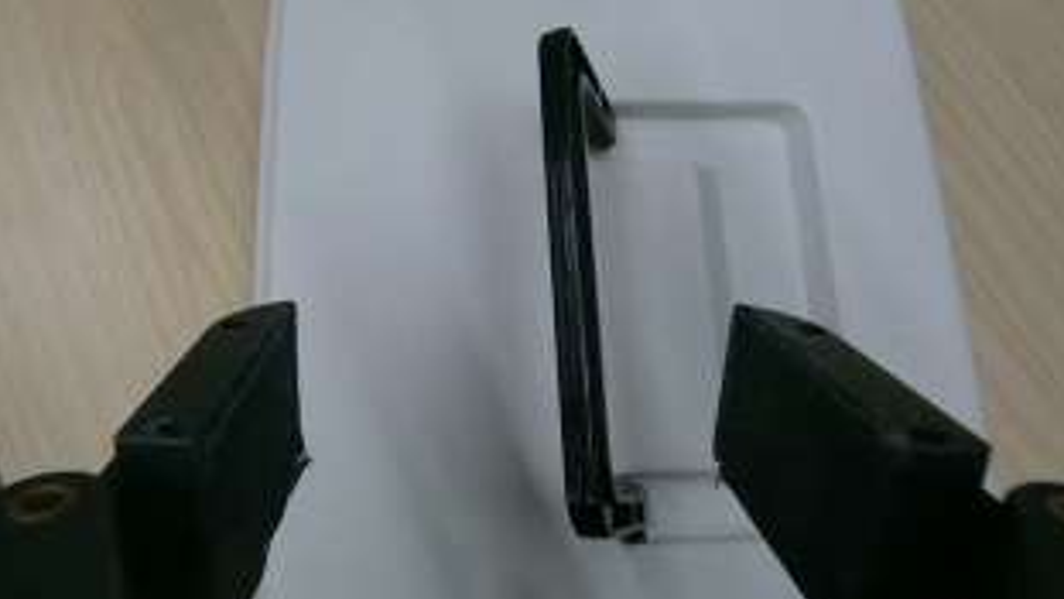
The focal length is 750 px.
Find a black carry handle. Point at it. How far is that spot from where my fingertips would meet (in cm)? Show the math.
Where the fingertips would meet: at (495, 341), depth ≈ 11.2 cm
Black carry handle: at (607, 504), depth ≈ 14.2 cm
Ahead = object depth - fingertip depth = 14.2 - 11.2 = 3.0 cm
Right of the fingertips ≈ 2.4 cm
Down from the fingertips ≈ 3.3 cm
Distance = √(ahead² + right² + down²) = √(3.0² + 2.4² + 3.3²) = 5.1 cm
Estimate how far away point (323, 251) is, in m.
0.193
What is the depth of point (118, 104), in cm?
22.6
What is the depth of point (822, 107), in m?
0.203
